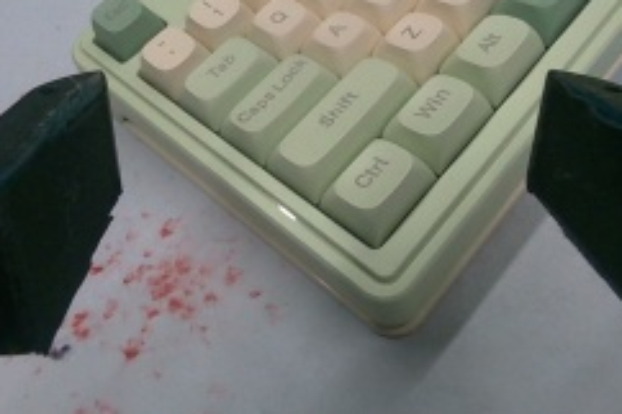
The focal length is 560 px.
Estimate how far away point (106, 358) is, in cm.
15.1
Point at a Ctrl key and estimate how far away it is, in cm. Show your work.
Position in the image: (381, 186)
Edges: (347, 226), (410, 152)
Size in pixels = √((410 - 347)² + (226 - 152)²) = 97 px
Physical size ≈ 2.2 cm
Distance from the camera = focal length × physical size / size in pixels = 560 × 2.2 / 97 = 12.7 cm
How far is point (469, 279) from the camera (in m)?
0.136
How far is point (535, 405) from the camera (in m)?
0.117
